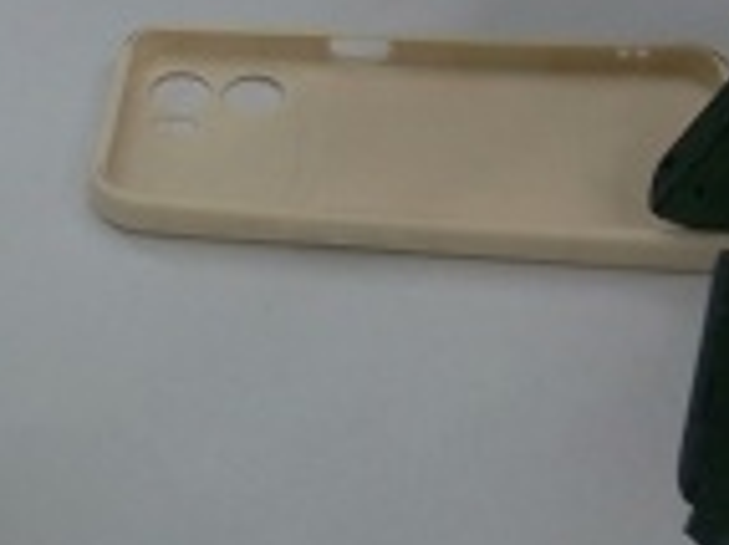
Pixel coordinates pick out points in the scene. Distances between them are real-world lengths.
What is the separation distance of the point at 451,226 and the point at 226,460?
0.283ft

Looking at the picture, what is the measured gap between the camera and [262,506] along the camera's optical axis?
227 millimetres

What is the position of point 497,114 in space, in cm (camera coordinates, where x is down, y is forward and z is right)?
(-4.5, 33.0, 3.5)

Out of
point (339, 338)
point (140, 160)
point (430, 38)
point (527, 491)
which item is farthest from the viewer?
point (430, 38)

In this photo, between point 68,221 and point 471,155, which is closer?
point 68,221

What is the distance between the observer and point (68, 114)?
31.2 cm

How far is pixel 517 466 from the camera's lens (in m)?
0.243

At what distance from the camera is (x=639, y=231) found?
290 mm

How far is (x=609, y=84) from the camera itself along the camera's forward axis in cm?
34.6

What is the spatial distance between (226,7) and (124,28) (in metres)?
0.035

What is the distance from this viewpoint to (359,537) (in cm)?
22.5

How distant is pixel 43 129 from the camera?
1.002 ft

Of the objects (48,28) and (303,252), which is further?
(48,28)

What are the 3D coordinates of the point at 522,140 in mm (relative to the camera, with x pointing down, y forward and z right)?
(-37, 322, 41)

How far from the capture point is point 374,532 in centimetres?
22.7

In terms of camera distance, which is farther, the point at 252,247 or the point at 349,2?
the point at 349,2

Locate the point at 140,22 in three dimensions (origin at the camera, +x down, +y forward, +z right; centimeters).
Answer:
(-8.1, 34.8, -7.1)

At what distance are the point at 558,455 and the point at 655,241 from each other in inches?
2.68

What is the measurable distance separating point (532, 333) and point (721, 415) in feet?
0.576

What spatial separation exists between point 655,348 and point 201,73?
0.480 ft

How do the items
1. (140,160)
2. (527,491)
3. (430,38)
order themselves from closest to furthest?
(527,491), (140,160), (430,38)

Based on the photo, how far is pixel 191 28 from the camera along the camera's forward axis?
1.097ft

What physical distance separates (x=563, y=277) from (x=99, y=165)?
11.8 cm
